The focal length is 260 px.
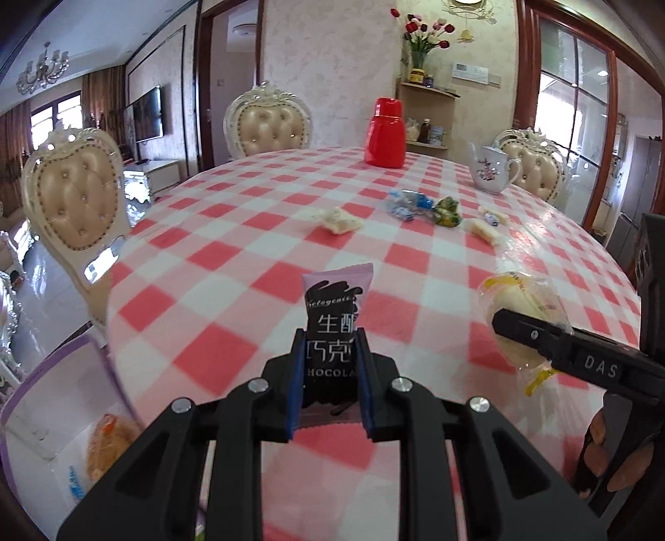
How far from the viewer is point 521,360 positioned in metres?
0.135

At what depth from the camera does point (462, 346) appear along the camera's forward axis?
8.16 inches

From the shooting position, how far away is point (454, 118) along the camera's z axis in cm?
130.6

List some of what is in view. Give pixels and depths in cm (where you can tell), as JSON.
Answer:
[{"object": "box", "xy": [45, 400]}, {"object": "bench", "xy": [258, 249], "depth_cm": 32.1}, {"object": "chocolate bar", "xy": [332, 332], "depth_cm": 11.6}]

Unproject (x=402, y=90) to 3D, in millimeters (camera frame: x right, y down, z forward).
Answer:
(414, -1074, 1170)

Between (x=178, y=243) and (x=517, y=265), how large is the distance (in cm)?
52.2

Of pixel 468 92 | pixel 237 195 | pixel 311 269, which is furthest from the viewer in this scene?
pixel 468 92

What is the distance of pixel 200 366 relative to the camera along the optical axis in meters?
0.176

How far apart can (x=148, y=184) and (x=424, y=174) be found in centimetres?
287.1

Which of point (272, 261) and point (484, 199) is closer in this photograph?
point (272, 261)

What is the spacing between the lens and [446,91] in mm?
1147

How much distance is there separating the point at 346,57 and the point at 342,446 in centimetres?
171.8

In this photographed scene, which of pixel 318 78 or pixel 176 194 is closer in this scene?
pixel 176 194

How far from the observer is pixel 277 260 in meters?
0.302

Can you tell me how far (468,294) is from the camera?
0.885 ft

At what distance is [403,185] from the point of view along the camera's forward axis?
1.998 feet

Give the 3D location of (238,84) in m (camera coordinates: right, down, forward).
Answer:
(-1.082, -2.203, 2.231)

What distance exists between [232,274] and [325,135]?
4.985 feet
